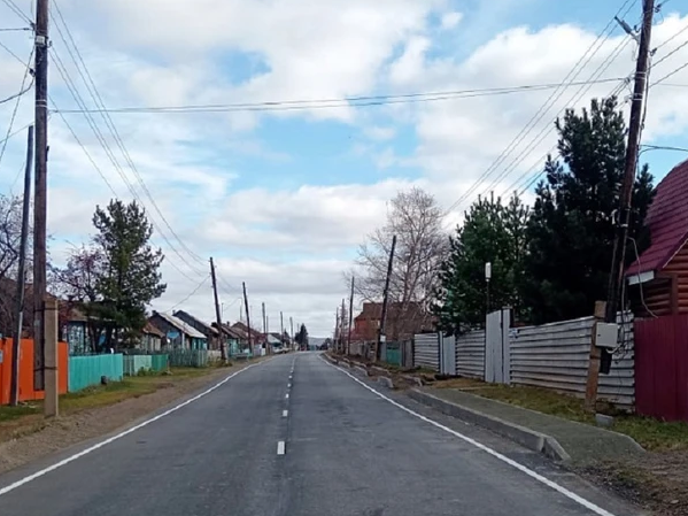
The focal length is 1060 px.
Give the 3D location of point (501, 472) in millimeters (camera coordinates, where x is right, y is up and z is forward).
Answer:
(2174, -2969, 14540)

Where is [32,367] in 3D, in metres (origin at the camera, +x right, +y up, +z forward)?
(-10.67, -3.74, 36.01)

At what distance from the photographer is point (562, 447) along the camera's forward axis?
16.3 m

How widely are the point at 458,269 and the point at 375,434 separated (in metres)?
26.3

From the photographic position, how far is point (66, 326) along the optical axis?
62970mm

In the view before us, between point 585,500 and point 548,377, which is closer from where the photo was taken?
point 585,500

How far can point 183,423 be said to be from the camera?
24.8m

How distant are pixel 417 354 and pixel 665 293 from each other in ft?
120

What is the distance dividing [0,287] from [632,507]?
4104 cm

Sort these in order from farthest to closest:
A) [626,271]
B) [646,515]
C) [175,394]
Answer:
[175,394]
[626,271]
[646,515]

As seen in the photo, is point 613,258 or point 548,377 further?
point 548,377

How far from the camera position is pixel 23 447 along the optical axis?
19759mm

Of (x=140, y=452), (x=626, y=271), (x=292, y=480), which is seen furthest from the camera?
(x=626, y=271)

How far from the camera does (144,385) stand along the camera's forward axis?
157ft

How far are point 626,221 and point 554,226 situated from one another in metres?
8.19

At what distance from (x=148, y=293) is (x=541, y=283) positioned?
35952 millimetres

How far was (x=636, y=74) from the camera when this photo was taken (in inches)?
828

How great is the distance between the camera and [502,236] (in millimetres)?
44468

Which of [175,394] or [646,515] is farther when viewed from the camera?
[175,394]

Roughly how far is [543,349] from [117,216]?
121 feet

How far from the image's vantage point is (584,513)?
36.8ft

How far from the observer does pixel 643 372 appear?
21.4 metres

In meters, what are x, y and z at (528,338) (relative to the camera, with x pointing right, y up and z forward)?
(5.72, -2.49, 32.70)
